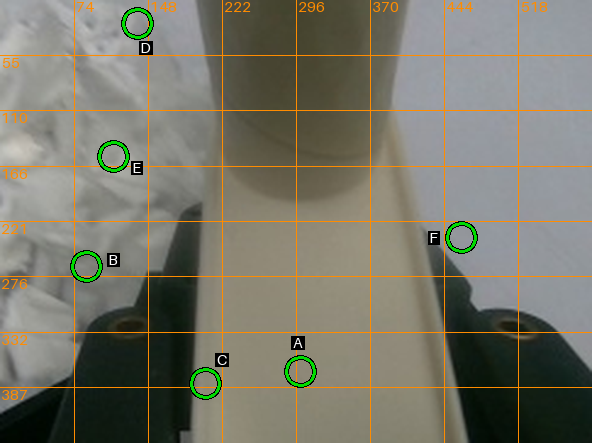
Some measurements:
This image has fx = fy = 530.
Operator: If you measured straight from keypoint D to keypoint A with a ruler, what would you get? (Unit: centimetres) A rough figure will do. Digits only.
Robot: 18
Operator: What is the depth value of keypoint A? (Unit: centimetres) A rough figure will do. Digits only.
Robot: 7
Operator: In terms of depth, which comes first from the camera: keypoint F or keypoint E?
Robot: keypoint E
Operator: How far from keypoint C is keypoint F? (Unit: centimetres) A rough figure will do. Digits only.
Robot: 14
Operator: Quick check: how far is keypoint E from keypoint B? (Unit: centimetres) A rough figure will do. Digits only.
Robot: 4
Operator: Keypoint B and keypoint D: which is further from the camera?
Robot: keypoint D
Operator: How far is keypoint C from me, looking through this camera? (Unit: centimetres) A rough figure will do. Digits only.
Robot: 7
